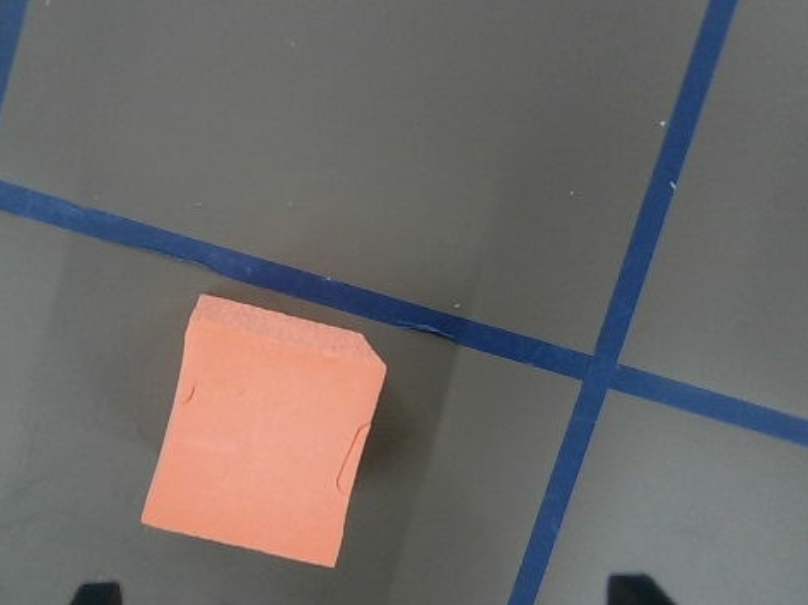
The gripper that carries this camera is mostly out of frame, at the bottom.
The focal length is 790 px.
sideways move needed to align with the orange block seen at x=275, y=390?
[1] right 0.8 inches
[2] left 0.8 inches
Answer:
[2] left 0.8 inches
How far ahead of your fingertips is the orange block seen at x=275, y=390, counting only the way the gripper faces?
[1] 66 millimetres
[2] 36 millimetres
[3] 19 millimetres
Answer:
[1] 66 millimetres
